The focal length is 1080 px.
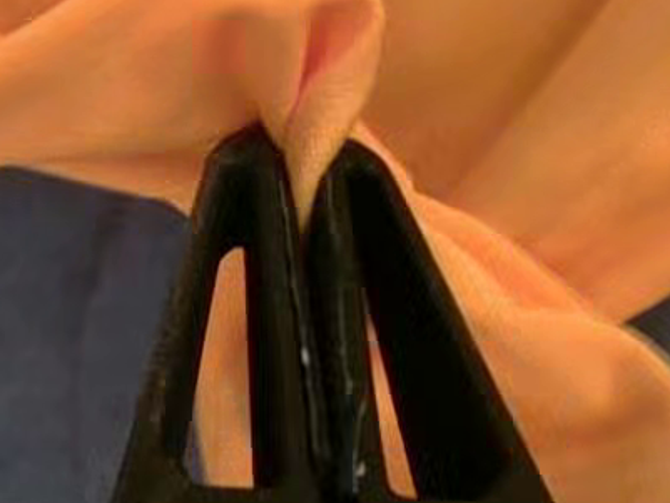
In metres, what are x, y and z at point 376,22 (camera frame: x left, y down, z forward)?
(-0.004, -0.023, 0.110)

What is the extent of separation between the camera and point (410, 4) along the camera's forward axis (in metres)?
0.122

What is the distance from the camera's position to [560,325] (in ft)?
0.412

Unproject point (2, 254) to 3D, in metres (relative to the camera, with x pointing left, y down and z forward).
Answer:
(0.045, 0.001, 0.141)

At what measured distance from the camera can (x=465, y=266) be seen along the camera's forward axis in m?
0.128

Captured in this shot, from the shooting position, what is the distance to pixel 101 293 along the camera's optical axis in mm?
146

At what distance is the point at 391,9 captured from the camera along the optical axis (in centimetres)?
12.2

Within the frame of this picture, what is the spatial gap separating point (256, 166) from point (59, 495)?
0.282 ft

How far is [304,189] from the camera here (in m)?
0.115

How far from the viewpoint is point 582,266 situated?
0.453ft

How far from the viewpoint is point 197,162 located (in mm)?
126

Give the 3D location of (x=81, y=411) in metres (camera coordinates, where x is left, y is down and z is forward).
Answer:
(0.038, 0.024, 0.159)

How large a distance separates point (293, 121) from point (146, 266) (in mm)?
41

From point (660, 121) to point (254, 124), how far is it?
0.046m

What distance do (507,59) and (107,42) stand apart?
0.154 feet

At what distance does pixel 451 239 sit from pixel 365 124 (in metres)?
0.017

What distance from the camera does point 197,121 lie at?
0.389 ft

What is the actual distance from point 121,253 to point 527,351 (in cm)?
5.5
